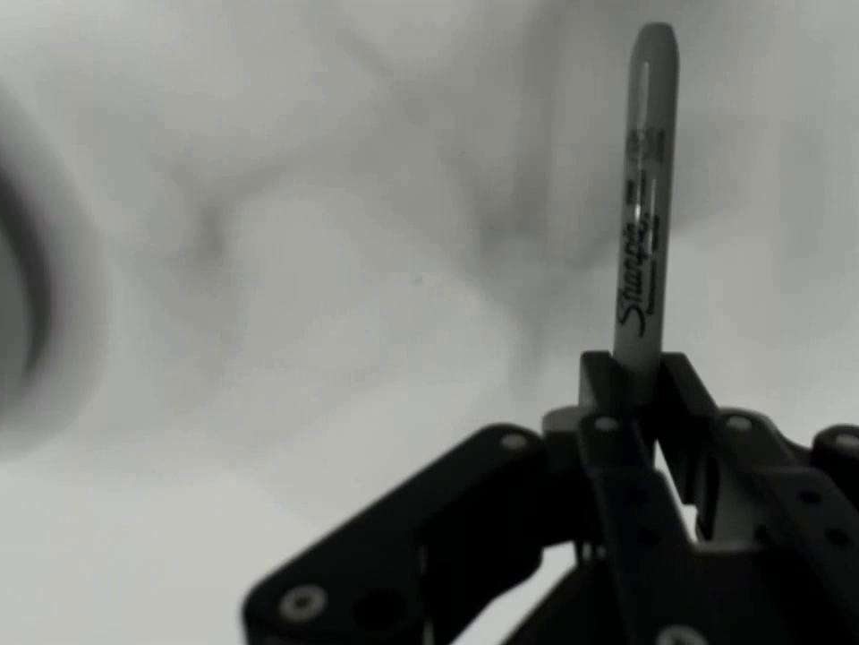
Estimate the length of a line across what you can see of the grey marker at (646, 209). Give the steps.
Actual span ≈ 1.1 cm
Endpoints: (622, 208), (670, 211)
Span in the image = √((670 - 622)² + (211 - 208)²) = 48 px
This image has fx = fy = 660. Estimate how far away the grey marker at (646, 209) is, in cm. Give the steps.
Depth = focal length · actual span / span in the image = 660 · 1.1 / 48 = 15.1 cm
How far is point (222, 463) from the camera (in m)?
0.276
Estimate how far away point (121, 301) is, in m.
0.246
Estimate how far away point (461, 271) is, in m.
0.236
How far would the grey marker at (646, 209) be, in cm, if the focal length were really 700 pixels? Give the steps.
Depth = focal length · actual span / span in the image = 700 · 1.1 / 48 = 16.0 cm
